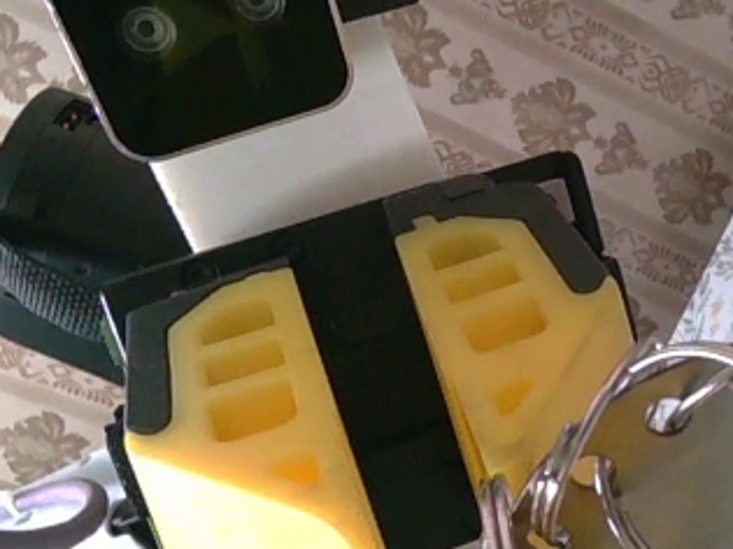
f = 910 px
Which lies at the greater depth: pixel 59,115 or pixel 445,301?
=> pixel 59,115
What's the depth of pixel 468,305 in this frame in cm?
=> 12.5 cm
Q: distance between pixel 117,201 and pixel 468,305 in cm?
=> 13.9 cm
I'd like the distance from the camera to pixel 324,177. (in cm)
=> 17.9 cm
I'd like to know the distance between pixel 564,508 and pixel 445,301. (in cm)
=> 3.9 cm
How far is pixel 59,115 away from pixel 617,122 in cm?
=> 58.4 cm
